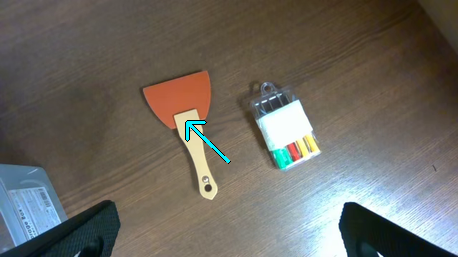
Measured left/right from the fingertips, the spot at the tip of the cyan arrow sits 58 mm left.
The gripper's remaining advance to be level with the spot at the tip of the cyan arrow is 235 mm.
